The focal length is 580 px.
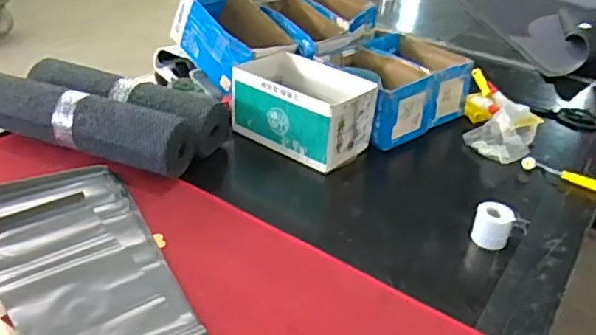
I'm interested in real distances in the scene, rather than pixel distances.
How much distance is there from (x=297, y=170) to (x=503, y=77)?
75.6 centimetres

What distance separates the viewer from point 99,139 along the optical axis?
1.15m

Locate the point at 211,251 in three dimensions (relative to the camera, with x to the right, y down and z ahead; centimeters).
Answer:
(-14.6, 14.2, 97.7)

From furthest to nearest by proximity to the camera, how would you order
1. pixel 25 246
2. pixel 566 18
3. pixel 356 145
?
pixel 566 18 → pixel 356 145 → pixel 25 246

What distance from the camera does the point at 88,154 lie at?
1.17m

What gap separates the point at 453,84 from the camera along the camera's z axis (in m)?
1.37

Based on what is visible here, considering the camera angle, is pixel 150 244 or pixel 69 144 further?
pixel 69 144

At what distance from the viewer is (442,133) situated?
4.599 feet

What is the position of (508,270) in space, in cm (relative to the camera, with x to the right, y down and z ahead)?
(36.5, 17.8, 100.8)

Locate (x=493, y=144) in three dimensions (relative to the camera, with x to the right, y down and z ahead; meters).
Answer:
(0.435, -0.050, 1.298)

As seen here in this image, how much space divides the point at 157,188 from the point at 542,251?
28.20 inches

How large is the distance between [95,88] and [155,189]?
29.7cm

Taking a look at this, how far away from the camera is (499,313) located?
916mm

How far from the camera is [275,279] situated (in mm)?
934

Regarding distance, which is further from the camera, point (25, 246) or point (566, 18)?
point (566, 18)

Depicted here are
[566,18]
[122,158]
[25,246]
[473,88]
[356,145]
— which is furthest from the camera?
[566,18]

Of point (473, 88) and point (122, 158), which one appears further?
point (473, 88)

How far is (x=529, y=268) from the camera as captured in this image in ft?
3.32

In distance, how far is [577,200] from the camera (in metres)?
1.19

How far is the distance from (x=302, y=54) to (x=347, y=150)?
0.874ft

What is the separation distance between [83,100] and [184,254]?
39.4 cm

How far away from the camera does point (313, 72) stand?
131.2 centimetres

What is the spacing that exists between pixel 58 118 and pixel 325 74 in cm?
56.1
